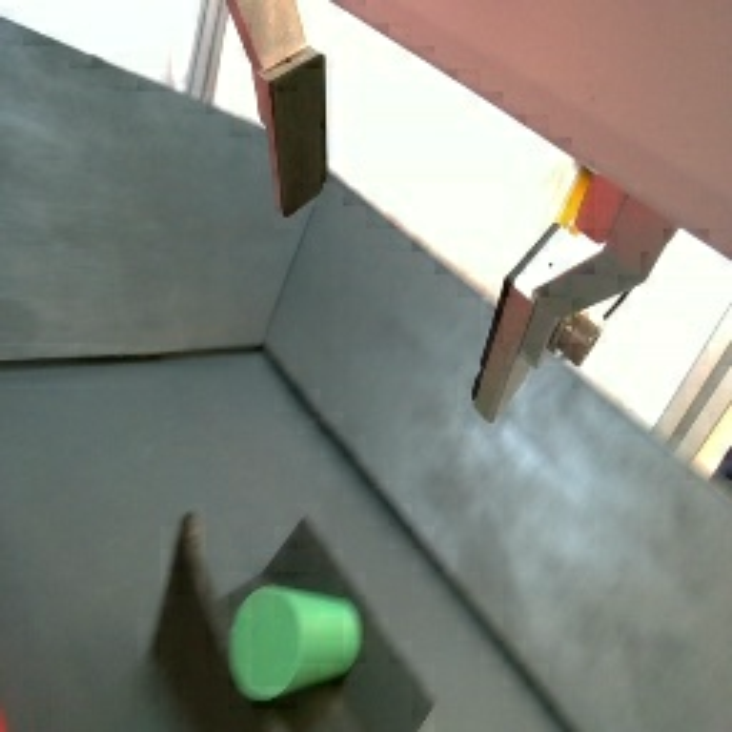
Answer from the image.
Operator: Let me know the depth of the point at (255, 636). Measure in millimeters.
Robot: 188 millimeters
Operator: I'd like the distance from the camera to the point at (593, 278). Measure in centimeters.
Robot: 9.5 centimeters
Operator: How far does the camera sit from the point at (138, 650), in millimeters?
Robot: 241 millimeters
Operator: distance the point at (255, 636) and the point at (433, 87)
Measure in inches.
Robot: 22.7 inches
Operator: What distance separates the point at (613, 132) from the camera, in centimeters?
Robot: 6.2 centimeters
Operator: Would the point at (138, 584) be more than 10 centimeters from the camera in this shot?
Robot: Yes
